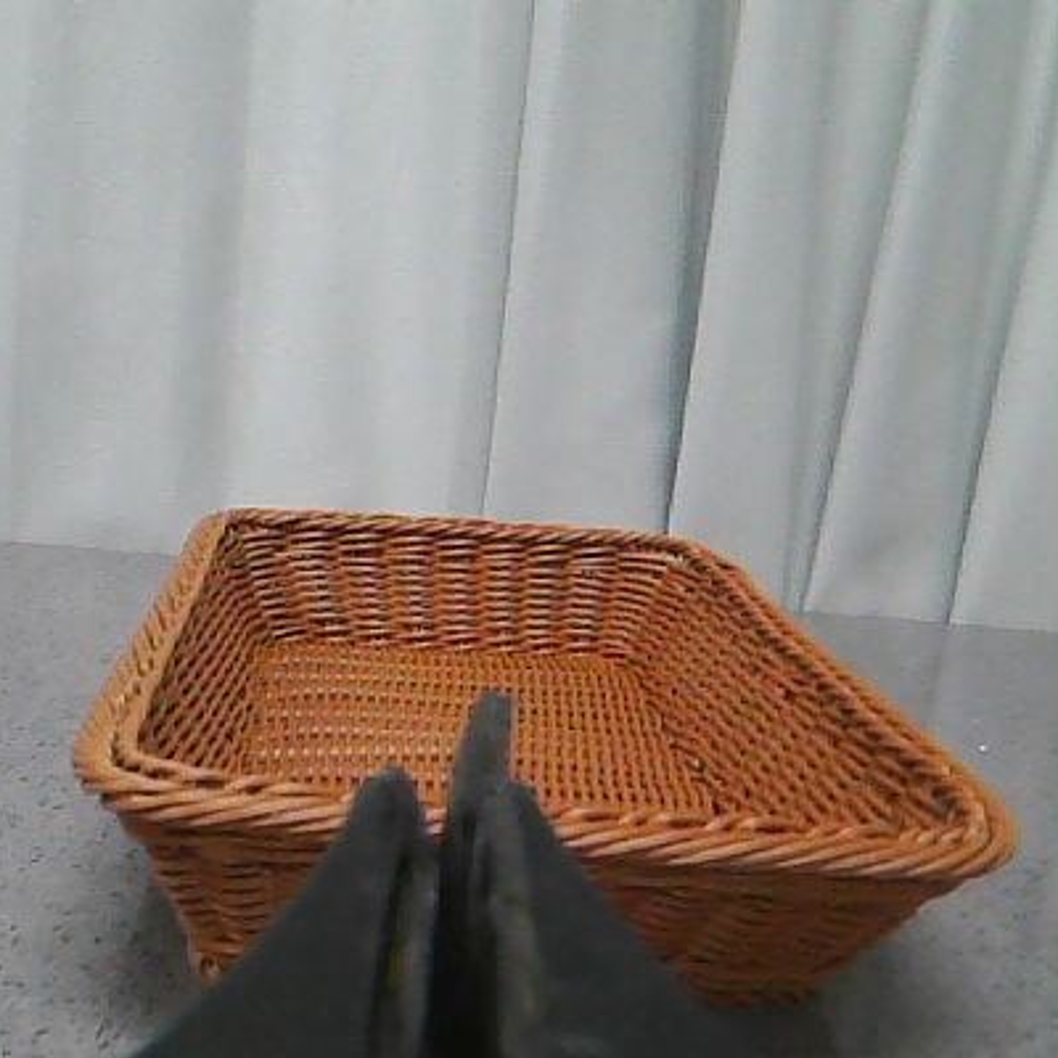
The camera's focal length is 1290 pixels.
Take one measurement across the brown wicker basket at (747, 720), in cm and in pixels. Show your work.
Real span: about 24.1 cm
Opposite edges: (81, 734), (976, 780)
Apparent span = sqrt((976 - 81)^2 + (780 - 734)^2) = 896 px
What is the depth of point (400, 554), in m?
0.618
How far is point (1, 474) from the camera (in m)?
0.782
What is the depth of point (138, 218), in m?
0.748
